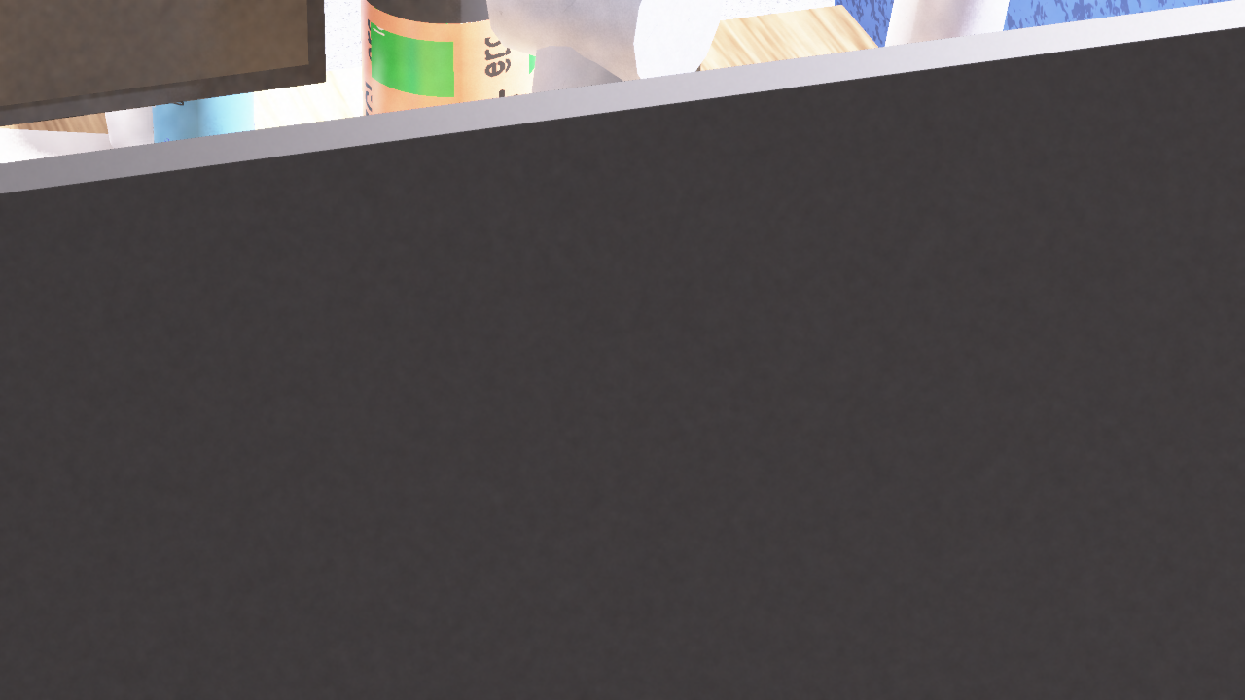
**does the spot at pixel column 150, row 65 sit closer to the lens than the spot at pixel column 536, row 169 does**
Nope

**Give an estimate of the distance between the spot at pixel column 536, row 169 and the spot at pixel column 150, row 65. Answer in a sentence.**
The direct distance between the spot at pixel column 536, row 169 and the spot at pixel column 150, row 65 works out to 2.5 feet.

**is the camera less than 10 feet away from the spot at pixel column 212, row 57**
Yep

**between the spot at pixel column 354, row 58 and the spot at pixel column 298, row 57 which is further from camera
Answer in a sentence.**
From the camera's viewpoint, the farther of the spot at pixel column 354, row 58 and the spot at pixel column 298, row 57 is the spot at pixel column 354, row 58.

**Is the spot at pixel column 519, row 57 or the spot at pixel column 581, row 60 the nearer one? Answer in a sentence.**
Checking the spot at pixel column 519, row 57 against the spot at pixel column 581, row 60, the one with less depth is the spot at pixel column 581, row 60.

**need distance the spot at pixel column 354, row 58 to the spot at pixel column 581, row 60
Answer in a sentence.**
The direct distance between the spot at pixel column 354, row 58 and the spot at pixel column 581, row 60 works out to 8.6 feet.

